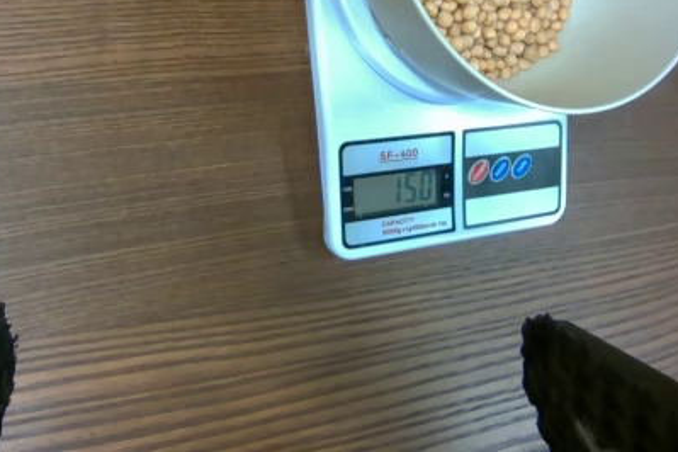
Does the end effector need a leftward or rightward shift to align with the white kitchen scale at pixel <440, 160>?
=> Right, judging by the image.
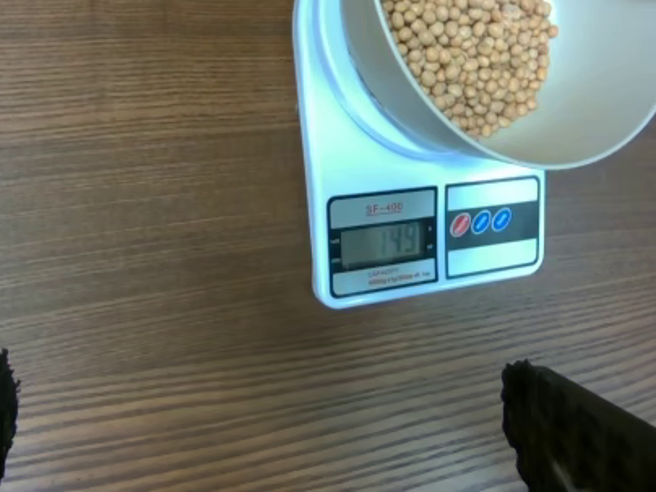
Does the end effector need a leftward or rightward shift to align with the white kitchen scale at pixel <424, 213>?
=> Right, judging by the image.
